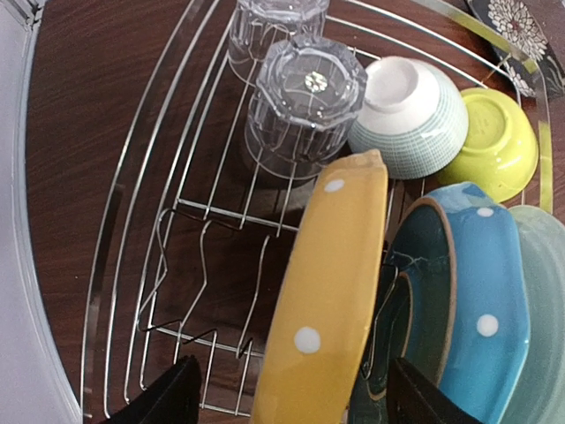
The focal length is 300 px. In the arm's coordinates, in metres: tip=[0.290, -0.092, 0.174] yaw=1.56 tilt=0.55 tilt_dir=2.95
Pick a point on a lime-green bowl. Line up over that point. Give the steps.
Lime-green bowl: at (497, 158)
Where the gripper would land: (293, 375)
Gap right in the picture ≈ 0.172 m
Gap up in the picture ≈ 0.116 m
Picture right, in the arm's axes = (cos(yaw), sin(yaw)) = (cos(1.56), sin(1.56)) = (0.011, 1.000)
Picture up, in the arm's axes = (-sin(yaw), cos(yaw)) = (-1.000, 0.011)
Move = gap right · picture right + gap up · picture up = 0.172 · (0.011, 1.000) + 0.116 · (-1.000, 0.011) = (-0.114, 0.173) m
Goal = tip + move = (0.290, -0.092) + (-0.114, 0.173) = (0.176, 0.081) m
Distance to move = √((-0.114)² + 0.173²) = 0.207 m
Lined up to begin with (within 0.02 m)? 0.207 ≥ 0.02, so no
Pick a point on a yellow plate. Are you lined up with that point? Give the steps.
Yellow plate: at (320, 326)
Where the gripper would land: (293, 375)
Gap right in the picture ≈ 0.005 m
Gap up in the picture ≈ 0.023 m
Picture right, in the arm's axes = (cos(yaw), sin(yaw)) = (cos(1.56), sin(1.56)) = (0.011, 1.000)
Picture up, in the arm's axes = (-sin(yaw), cos(yaw)) = (-1.000, 0.011)
Move = gap right · picture right + gap up · picture up = 0.005 · (0.011, 1.000) + 0.023 · (-1.000, 0.011) = (-0.023, 0.005) m
Goal = tip + move = (0.290, -0.092) + (-0.023, 0.005) = (0.267, -0.087) m
Distance to move = √((-0.023)² + 0.005²) = 0.024 m
Lined up (within 0.02 m)? 0.024 ≥ 0.02, so no
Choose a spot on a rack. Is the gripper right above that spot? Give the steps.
Rack: at (189, 198)
Where the gripper would land: (293, 375)
Gap right in the picture ≈ -0.076 m
Gap up in the picture ≈ 0.092 m
Picture right, in the arm's axes = (cos(yaw), sin(yaw)) = (cos(1.56), sin(1.56)) = (0.011, 1.000)
Picture up, in the arm's axes = (-sin(yaw), cos(yaw)) = (-1.000, 0.011)
Move = gap right · picture right + gap up · picture up = -0.076 · (0.011, 1.000) + 0.092 · (-1.000, 0.011) = (-0.093, -0.075) m
Goal = tip + move = (0.290, -0.092) + (-0.093, -0.075) = (0.197, -0.167) m
Distance to move = √((-0.093)² + (-0.075)²) = 0.119 m
Lined up (within 0.02 m)? 0.119 ≥ 0.02, so no
